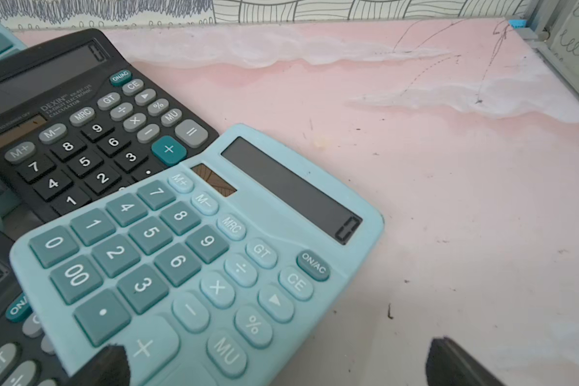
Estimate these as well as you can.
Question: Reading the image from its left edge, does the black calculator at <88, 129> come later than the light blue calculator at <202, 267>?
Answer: no

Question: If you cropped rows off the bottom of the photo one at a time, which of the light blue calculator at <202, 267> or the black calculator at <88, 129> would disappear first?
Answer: the light blue calculator

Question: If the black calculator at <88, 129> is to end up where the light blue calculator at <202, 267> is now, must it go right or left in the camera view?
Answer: right

